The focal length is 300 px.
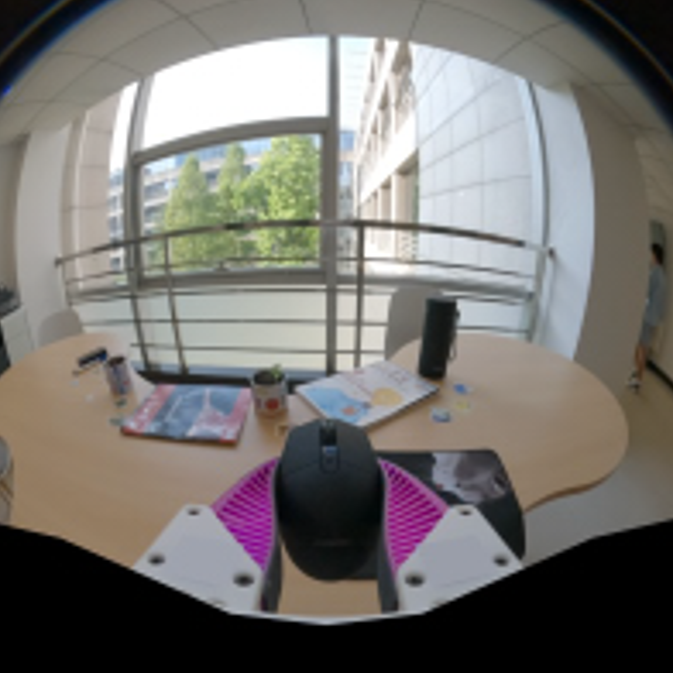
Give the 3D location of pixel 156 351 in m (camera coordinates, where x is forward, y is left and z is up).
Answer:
(2.124, 1.459, -0.108)

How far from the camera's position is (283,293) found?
6.304 feet

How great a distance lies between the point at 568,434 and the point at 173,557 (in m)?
0.754

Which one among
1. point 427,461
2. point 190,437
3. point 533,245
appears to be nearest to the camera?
point 427,461

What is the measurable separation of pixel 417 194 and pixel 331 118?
2.661 feet

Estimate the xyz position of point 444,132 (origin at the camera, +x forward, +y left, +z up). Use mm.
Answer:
(1885, -884, 1666)

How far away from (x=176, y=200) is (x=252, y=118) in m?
0.780

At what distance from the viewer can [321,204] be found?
1.737 m

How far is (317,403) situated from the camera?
0.632 m

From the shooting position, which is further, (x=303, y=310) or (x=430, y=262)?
(x=303, y=310)

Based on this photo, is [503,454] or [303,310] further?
[303,310]

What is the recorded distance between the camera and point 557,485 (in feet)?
1.237

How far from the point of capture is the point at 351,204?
180.9cm

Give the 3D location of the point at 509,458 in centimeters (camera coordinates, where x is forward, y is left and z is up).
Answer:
(46.6, -33.3, -22.6)

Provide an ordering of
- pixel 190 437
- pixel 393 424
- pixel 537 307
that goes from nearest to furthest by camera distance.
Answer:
1. pixel 190 437
2. pixel 393 424
3. pixel 537 307

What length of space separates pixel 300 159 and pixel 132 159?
4.393 feet

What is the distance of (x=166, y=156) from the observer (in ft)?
5.261

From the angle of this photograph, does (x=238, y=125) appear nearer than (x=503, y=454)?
No

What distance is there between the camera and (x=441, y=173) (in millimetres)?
1933

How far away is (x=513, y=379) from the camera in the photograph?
752 millimetres

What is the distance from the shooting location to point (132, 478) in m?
0.389

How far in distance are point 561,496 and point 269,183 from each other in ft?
6.668

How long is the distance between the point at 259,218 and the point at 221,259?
371mm
